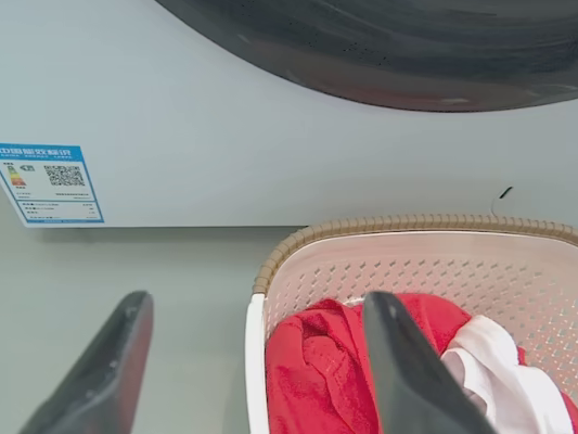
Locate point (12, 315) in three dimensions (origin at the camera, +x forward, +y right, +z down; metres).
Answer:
(0.451, -0.249, 0.087)

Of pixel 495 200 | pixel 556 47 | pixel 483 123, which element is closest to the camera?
pixel 556 47

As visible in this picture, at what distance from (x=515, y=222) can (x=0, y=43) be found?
1.187ft

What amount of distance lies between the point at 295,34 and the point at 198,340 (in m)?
0.282

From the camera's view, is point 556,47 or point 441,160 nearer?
point 556,47

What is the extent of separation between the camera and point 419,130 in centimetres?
41.1

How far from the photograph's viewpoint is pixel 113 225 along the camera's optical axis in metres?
0.480

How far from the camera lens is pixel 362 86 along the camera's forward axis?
0.329 metres

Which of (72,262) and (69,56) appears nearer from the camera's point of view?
(69,56)

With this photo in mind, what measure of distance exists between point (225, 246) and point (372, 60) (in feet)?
0.885

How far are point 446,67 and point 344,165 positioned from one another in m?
0.133

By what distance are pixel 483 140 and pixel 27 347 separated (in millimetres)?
416

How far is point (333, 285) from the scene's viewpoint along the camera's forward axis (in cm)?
42.3

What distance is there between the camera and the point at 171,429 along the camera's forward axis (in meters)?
0.417

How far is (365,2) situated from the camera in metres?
0.295

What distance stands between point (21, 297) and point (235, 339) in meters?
0.201

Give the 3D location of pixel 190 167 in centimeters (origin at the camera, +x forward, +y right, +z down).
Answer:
(42.5, -7.8, -3.9)

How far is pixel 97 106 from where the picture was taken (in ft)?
1.194

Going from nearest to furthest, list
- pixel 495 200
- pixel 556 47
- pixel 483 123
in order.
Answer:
pixel 556 47, pixel 483 123, pixel 495 200

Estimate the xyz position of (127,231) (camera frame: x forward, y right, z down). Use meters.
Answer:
(0.522, -0.161, 0.015)

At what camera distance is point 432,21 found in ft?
0.999

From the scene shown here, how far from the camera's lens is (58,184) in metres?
0.427

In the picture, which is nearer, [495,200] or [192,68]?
[192,68]
